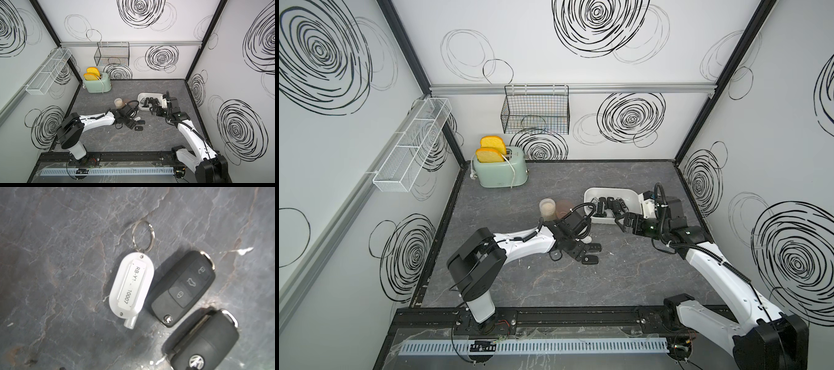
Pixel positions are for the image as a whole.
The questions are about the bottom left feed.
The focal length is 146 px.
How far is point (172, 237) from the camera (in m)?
0.136
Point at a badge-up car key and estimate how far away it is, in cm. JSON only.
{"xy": [206, 344], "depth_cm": 12.1}
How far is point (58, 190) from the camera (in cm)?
13.1
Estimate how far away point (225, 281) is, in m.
0.139
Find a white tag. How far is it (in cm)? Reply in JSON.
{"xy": [130, 286], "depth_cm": 12.2}
